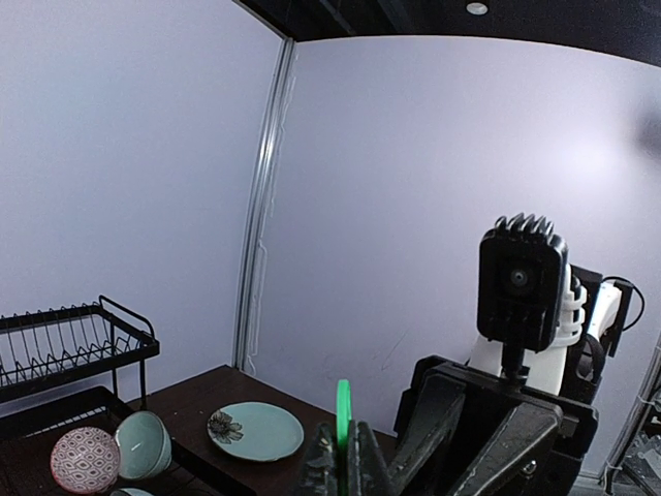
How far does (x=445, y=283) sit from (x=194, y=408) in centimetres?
61.5

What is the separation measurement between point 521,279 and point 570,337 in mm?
92

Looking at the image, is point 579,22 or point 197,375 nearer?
point 197,375

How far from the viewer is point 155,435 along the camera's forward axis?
1.438 feet

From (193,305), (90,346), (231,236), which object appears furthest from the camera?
(231,236)

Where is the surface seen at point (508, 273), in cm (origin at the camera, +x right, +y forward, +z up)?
(6.9, 13.1, -0.6)

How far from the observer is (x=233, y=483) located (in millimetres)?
425

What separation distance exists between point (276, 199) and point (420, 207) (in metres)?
0.384

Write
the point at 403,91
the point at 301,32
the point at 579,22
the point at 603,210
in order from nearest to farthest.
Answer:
1. the point at 603,210
2. the point at 403,91
3. the point at 579,22
4. the point at 301,32

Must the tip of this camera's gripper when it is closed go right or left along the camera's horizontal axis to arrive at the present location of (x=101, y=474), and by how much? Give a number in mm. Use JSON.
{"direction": "left", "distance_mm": 363}

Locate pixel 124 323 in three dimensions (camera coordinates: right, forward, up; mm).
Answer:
(-353, 486, -107)

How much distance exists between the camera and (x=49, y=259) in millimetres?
446

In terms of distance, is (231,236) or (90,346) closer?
(90,346)

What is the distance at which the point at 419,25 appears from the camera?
231.9cm

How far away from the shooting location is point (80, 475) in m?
0.351

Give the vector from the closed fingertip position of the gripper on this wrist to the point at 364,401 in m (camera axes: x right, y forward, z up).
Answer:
(0.057, 0.715, -0.300)

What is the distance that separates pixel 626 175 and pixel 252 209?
35.30 inches

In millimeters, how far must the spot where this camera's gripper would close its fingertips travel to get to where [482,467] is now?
53

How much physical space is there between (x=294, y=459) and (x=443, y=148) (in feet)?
2.304

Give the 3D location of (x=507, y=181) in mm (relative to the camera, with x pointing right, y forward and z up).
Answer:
(341, 643, 157)

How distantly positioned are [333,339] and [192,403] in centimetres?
37.2

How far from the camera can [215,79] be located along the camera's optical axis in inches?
27.14

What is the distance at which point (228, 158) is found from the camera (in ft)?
2.612

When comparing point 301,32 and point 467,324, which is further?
point 301,32

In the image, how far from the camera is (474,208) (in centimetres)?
67.8

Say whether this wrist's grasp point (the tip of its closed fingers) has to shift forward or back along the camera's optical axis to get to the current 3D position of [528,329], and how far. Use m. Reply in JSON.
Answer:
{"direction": "forward", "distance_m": 0.039}

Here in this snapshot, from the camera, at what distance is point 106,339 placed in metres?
0.527
